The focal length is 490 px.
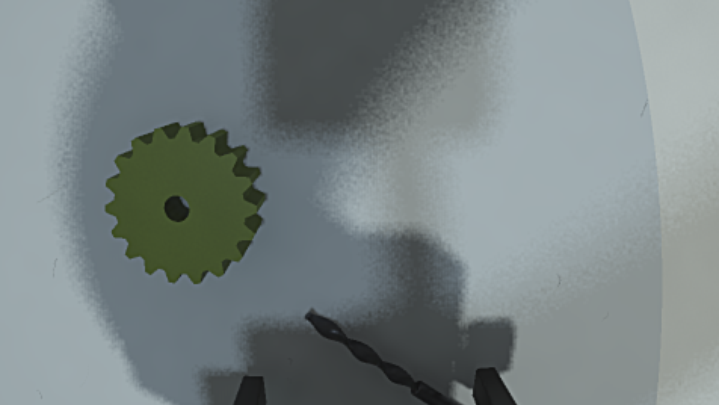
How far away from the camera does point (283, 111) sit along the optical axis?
0.127 m

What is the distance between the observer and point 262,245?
0.137 metres

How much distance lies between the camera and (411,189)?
0.133 m

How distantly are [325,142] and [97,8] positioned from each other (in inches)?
2.99

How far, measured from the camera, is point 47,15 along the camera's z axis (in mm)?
117

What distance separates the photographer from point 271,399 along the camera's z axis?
0.494 ft

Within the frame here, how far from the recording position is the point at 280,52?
0.123 meters

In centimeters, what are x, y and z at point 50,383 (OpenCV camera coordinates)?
(-11.4, 6.6, 14.9)

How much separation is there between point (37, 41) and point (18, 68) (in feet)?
0.035

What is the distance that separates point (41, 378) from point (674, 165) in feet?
0.763

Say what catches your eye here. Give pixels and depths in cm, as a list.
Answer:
- gear (204, 191): 11.9 cm

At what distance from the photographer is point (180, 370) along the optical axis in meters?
0.147

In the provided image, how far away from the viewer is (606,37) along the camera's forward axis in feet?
0.403

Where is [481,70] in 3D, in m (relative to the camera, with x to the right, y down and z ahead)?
(0.032, -0.035, 0.125)

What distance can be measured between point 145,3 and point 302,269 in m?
0.087
